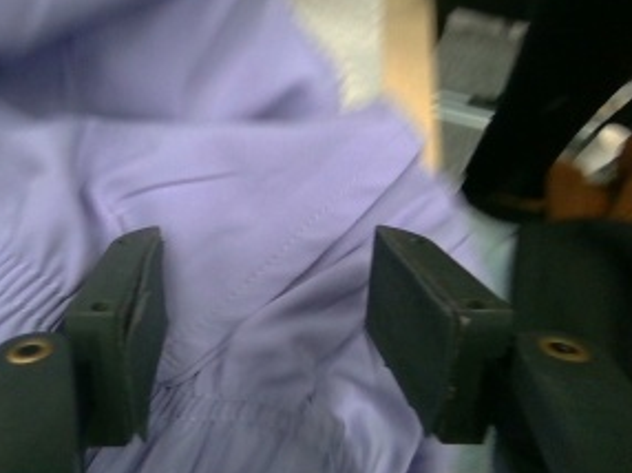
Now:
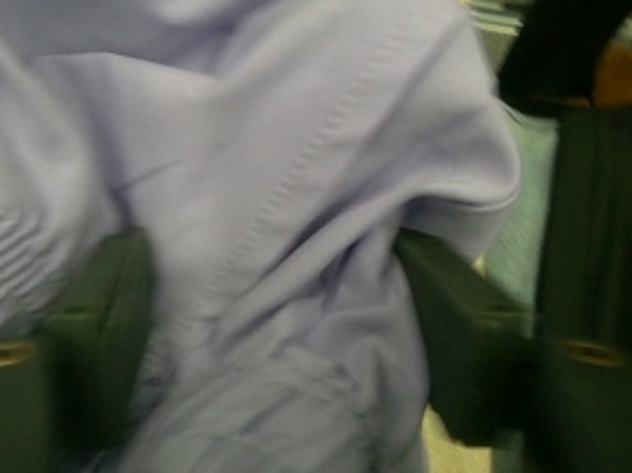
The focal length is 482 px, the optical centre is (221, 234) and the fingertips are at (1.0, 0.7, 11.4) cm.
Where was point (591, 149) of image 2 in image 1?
[541, 260]
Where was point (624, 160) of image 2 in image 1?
[567, 273]
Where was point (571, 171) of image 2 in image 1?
[524, 280]
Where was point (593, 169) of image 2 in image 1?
[543, 278]
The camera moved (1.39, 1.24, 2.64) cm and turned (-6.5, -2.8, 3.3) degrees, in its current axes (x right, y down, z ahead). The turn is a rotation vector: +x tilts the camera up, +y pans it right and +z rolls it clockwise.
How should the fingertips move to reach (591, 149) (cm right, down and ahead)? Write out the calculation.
Same point in image 1: (541, 260)
Lens distortion: small
Without the rotation = (541, 260) rotated by (6.5, 2.8, -3.3) degrees = (576, 185)
Parallax in y = 185 - 149 = 36 px
Pixels from centre = 185 - 234 = -49 px
Depth = (focal length × move down - pixels from centre × move ahead) / parallax = (482 × 1.24 - (-49) × 2.64) / 36 = (597.68 - (-129.36)) / 36 = 727.04 / 36 = 20.2 cm
Right of the camera ≈ 15.7 cm
Down from the camera ≈ -3.6 cm
Offset = (right, down, depth) - fingertips = (15.7, -3.6, 20.2) - (1.0, 0.7, 11.4) = (14.7, -4.3, 8.8) cm
Between the fingers? no
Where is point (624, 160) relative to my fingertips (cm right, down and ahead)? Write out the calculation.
Same point in image 1: (567, 273)
Lens distortion: small
Without the rotation = (567, 273) rotated by (6.5, 2.8, -3.3) degrees = (604, 197)
Parallax in y = 197 - 160 = 37 px
Pixels from centre = 197 - 234 = -37 px
Depth = (focal length × move down - pixels from centre × move ahead) / parallax = (482 × 1.24 - (-37) × 2.64) / 37 = (597.68 - (-97.68)) / 37 = 695.36 / 37 = 18.8 cm
Right of the camera ≈ 15.9 cm
Down from the camera ≈ -2.9 cm
Offset = (right, down, depth) - fingertips = (15.9, -2.9, 18.8) - (1.0, 0.7, 11.4) = (14.9, -3.6, 7.4) cm
Between the fingers? no
